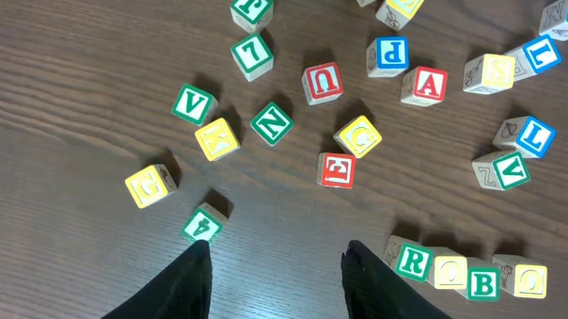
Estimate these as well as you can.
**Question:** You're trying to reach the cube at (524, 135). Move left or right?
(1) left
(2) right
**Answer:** (2) right

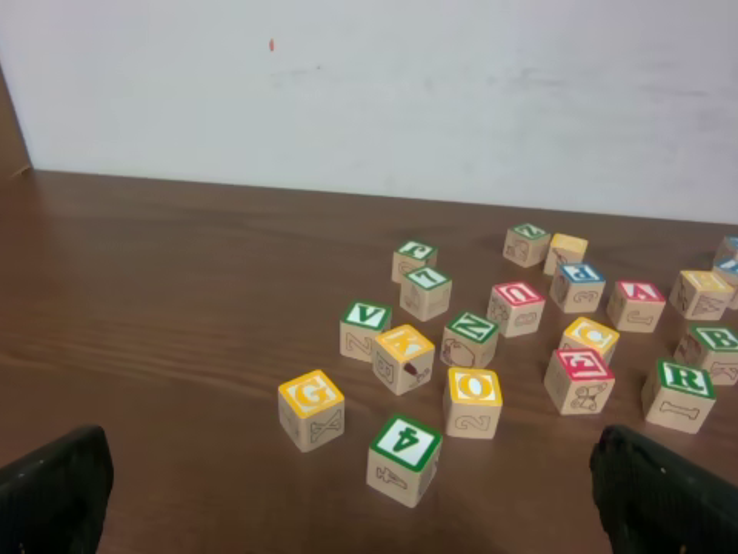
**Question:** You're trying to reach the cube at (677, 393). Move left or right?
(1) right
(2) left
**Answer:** (1) right

